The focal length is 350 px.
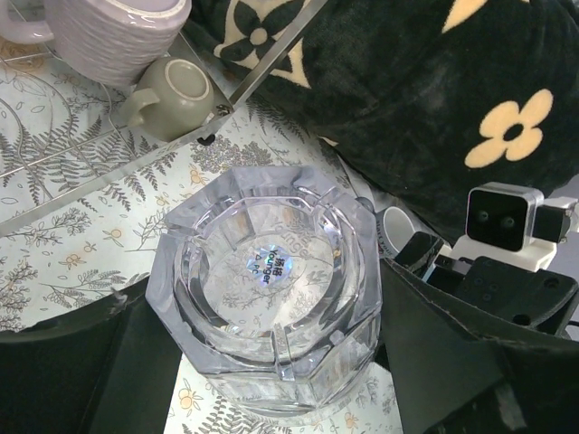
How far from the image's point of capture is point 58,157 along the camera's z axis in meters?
0.31

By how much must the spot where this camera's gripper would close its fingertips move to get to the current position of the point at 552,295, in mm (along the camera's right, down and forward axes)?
(145, 21, 39)

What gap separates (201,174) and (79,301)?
18.2cm

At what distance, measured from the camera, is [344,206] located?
0.10 metres

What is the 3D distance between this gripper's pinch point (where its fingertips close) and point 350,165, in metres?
0.46

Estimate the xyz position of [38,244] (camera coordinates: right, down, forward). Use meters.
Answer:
(-0.206, 0.018, 0.283)

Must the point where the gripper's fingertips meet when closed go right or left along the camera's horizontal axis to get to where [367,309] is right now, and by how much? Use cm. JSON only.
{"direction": "right", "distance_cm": 2.3}

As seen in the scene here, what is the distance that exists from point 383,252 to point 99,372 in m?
0.41

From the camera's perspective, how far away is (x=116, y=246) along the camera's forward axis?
12.61 inches

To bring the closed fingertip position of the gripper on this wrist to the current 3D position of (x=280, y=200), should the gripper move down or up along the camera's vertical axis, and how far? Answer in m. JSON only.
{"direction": "up", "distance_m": 0.025}

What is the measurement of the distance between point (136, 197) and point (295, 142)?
257 millimetres

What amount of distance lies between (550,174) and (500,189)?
14.33 inches

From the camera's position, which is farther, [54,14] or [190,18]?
[190,18]

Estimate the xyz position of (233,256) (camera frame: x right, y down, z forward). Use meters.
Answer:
(-0.016, 0.010, 0.099)

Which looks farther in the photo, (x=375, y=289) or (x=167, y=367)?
(x=167, y=367)

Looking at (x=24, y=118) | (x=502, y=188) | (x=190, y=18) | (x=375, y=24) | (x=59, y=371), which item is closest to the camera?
(x=59, y=371)

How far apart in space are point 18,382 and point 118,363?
30 mm

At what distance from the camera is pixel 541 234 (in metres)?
0.23

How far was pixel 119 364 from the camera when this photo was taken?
8.3cm

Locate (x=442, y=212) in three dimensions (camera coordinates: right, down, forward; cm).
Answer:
(24.3, -1.5, 56.3)

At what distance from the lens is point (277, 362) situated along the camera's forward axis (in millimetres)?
86

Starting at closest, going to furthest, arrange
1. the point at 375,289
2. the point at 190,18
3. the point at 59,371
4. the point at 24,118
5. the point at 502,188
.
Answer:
the point at 59,371 → the point at 375,289 → the point at 502,188 → the point at 24,118 → the point at 190,18

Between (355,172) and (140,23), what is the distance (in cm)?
40.3

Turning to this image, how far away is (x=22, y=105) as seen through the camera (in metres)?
0.31

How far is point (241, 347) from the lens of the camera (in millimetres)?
88

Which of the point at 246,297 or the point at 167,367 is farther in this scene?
the point at 167,367

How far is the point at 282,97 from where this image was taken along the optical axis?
0.43m
